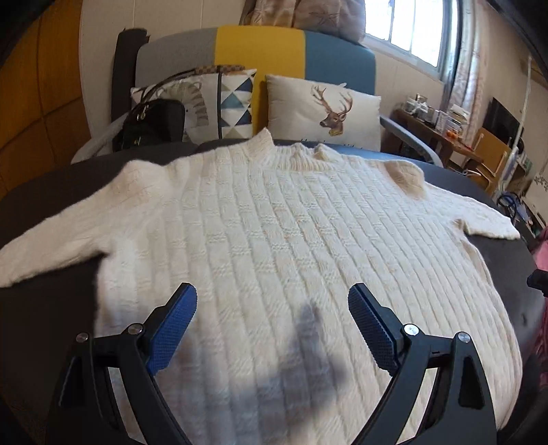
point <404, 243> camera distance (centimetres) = 21
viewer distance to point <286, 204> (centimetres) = 23
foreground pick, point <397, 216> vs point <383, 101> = point <397, 216>
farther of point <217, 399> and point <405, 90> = point <405, 90>
